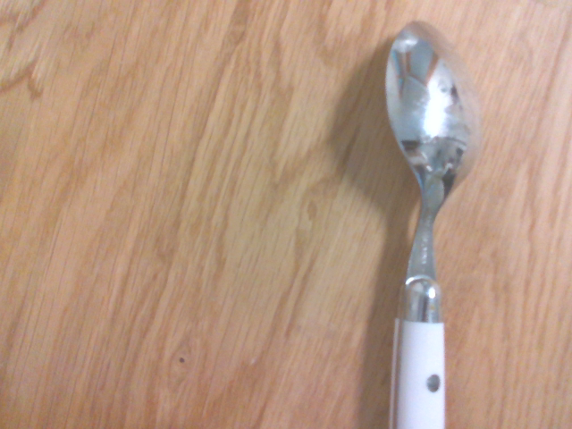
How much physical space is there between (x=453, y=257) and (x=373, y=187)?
31mm

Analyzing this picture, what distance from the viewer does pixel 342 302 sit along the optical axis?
161 millimetres

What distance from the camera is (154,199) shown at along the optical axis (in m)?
0.166

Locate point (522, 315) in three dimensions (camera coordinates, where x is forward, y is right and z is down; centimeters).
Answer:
(15.8, 6.8, 3.1)

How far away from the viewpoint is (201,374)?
0.530ft

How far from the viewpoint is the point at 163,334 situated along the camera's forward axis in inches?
6.42

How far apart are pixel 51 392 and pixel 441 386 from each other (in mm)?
113

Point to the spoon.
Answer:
[428, 232]

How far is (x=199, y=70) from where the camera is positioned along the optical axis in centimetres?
16.9

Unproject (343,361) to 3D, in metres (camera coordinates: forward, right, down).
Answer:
(0.160, 0.017, 0.045)

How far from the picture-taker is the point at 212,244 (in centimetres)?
16.5

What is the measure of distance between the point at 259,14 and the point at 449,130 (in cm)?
6.9

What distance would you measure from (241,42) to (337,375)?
10.5 cm

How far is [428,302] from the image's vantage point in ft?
0.482

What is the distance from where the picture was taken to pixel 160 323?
16.3 centimetres
